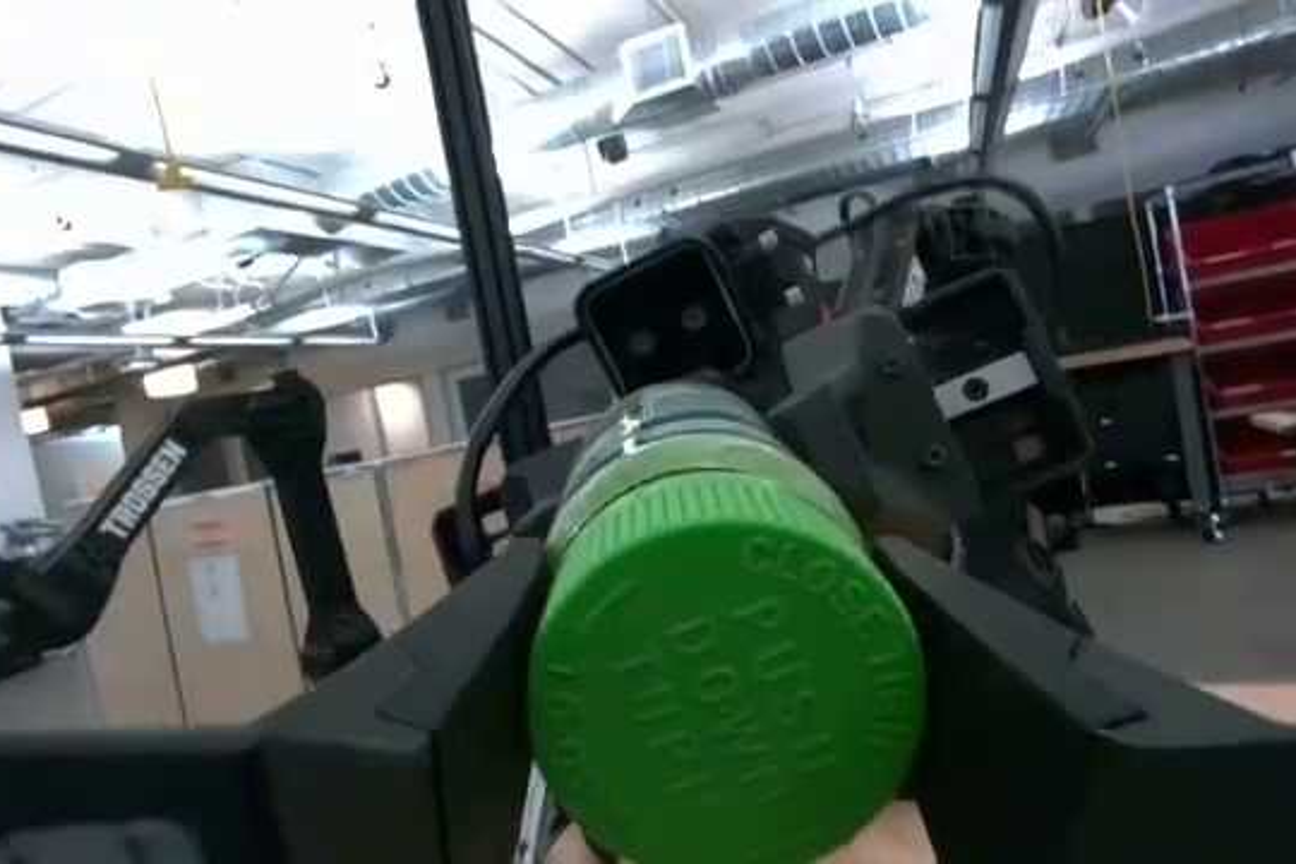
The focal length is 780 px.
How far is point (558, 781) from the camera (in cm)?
8.2
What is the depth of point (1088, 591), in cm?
320.2
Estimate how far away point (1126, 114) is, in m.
4.12
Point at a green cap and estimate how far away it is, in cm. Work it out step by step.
Pixel: (728, 670)
Edges: (531, 667), (920, 667)
Apparent span = 920 - 531 = 389 px
Physical span ≈ 4.0 cm
Depth = focal length × physical span / apparent span = 780 × 4.0 / 389 = 8.0 cm
